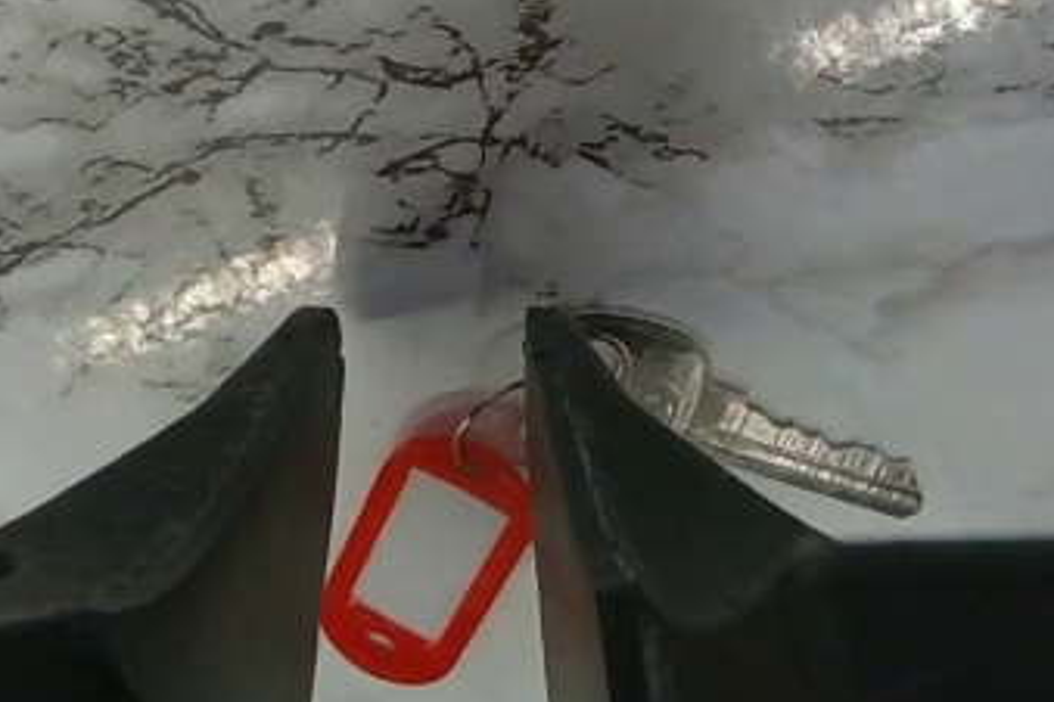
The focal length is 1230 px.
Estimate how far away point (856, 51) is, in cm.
13.6
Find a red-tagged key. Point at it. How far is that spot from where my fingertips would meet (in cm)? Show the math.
Where the fingertips would meet: pixel (427, 336), depth ~ 14.9 cm
Red-tagged key: pixel (464, 445), depth ~ 16.4 cm
Ahead = object depth - fingertip depth = 16.4 - 14.9 = 1.5 cm
Right of the fingertips ~ 0.4 cm
Down from the fingertips ~ 1.7 cm
Total distance = sqrt(ahead**2 + right**2 + down**2) = sqrt(1.5**2 + 0.4**2 + 1.7**2) = 2.3 cm
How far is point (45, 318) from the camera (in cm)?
16.5
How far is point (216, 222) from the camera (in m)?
0.156
